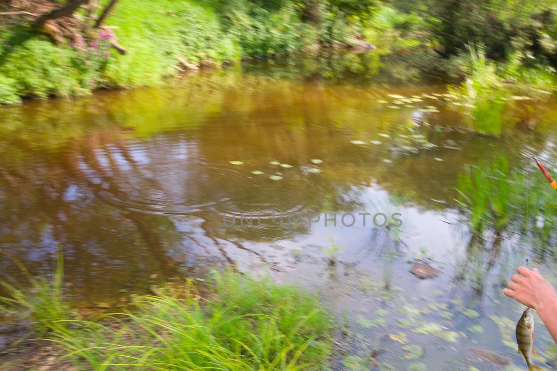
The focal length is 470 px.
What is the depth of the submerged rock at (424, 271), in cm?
365.0
